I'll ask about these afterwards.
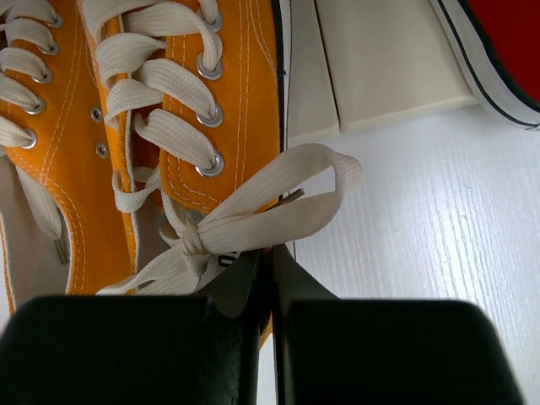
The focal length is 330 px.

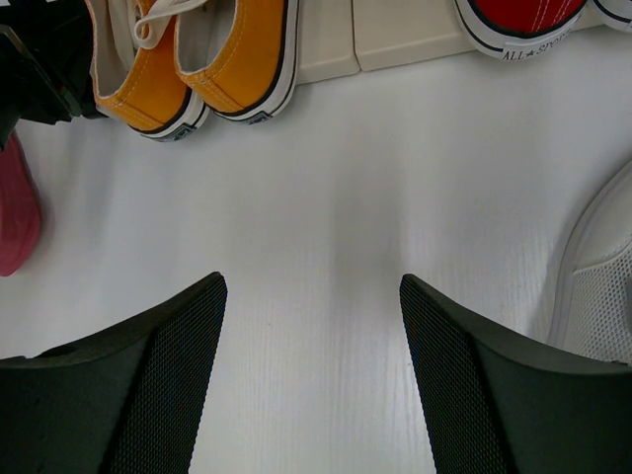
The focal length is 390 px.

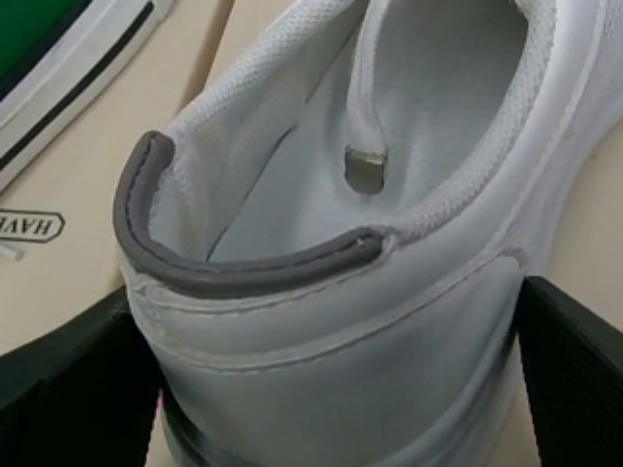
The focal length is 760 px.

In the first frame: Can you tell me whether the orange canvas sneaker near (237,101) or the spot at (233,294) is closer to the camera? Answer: The spot at (233,294).
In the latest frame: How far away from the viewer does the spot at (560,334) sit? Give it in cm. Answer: 11.9 cm.
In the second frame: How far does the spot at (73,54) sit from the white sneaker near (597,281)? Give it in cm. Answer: 38.0 cm.
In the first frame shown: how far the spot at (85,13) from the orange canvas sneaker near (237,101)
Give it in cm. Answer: 6.7 cm.
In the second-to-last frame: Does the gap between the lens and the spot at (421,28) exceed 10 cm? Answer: Yes.
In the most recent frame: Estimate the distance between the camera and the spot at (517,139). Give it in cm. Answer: 11.7 cm.
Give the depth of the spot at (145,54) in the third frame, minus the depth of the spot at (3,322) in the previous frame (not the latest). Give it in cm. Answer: -15.6 cm.
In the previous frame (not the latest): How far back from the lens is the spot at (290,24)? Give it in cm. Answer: 25.6 cm.
